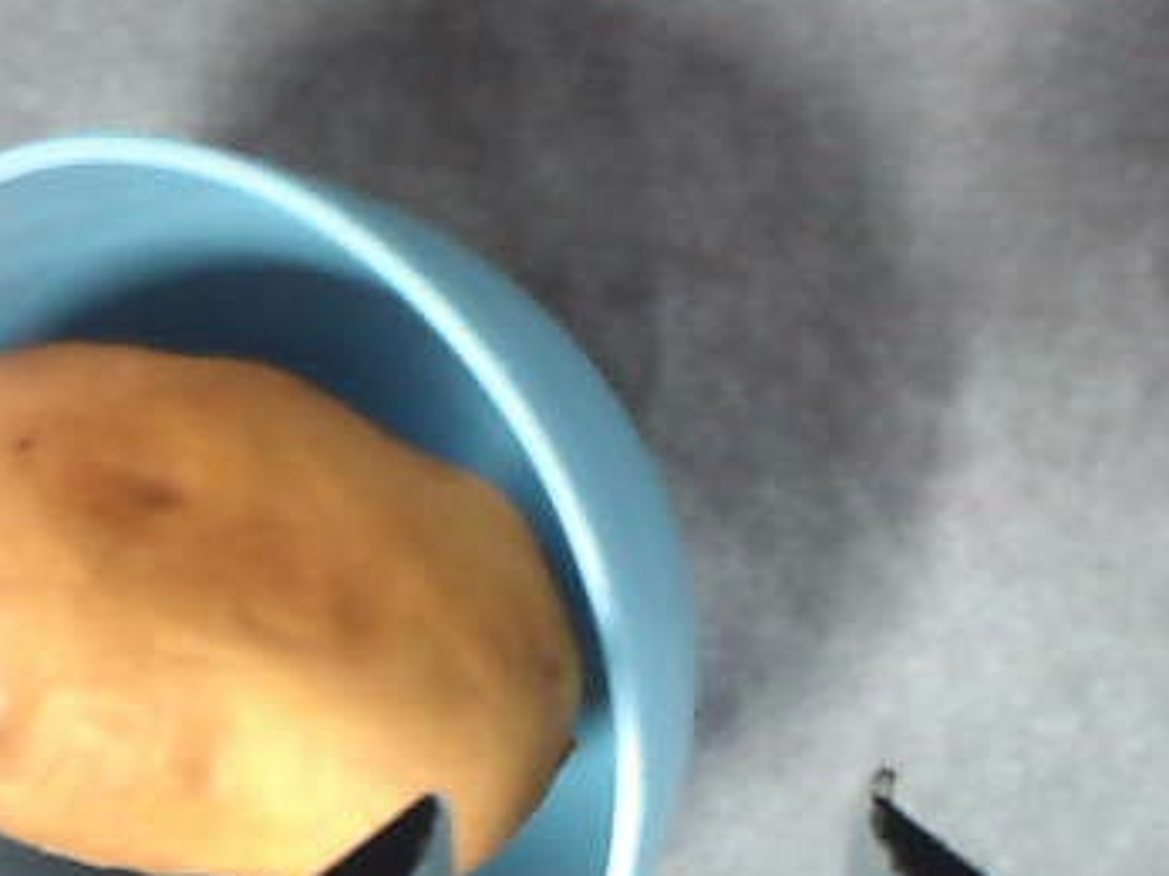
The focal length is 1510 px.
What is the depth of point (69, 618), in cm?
16.3
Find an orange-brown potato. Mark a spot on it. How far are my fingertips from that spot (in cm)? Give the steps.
Where the fingertips would meet: at (665, 829), depth ~ 13.4 cm
Orange-brown potato: at (149, 608), depth ~ 16.3 cm
Forward = object depth - fingertip depth = 16.3 - 13.4 = 2.9 cm
Right of the fingertips ~ -5.5 cm
Down from the fingertips ~ -1.8 cm
Distance = sqrt(forward**2 + right**2 + down**2) = sqrt(2.9**2 + (-5.5)**2 + (-1.8)**2) = 6.5 cm
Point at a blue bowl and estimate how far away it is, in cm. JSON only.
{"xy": [106, 237], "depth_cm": 18.8}
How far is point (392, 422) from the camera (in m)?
0.209
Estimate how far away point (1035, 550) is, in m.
0.187
